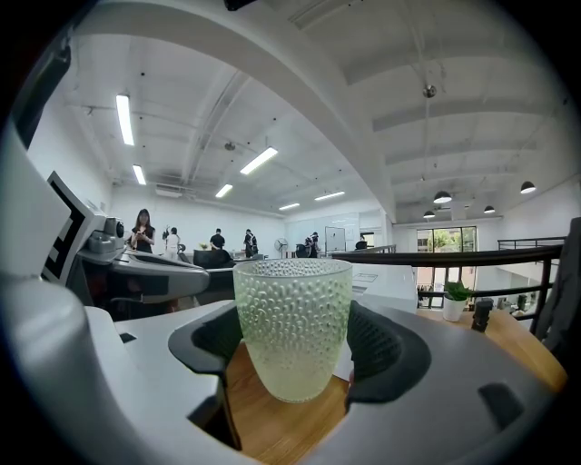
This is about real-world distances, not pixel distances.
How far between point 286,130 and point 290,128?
134 millimetres

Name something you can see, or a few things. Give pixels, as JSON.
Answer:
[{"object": "cup", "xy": [292, 337]}]

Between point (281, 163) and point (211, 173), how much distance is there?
2.873 m

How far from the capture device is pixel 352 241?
6.114 meters

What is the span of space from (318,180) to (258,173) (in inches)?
105.97

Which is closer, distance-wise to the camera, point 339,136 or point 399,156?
point 339,136

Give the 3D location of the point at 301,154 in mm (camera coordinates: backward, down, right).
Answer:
(-4180, -2638, 303)

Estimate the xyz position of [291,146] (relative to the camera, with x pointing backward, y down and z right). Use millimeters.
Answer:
(-3762, -2665, -27)

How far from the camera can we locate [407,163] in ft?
11.906

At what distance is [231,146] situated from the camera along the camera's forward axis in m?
2.385

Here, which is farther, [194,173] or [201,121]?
[194,173]

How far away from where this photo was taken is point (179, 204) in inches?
198.11

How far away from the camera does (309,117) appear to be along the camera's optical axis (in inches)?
40.82

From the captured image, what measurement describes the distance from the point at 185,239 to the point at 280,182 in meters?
5.007

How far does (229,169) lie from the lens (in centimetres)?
469.1

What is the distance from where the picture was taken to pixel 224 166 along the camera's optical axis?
448.5 centimetres

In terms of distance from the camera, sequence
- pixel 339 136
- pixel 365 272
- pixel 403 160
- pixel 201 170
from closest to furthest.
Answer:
pixel 365 272 < pixel 339 136 < pixel 403 160 < pixel 201 170

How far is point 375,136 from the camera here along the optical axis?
9.847 ft
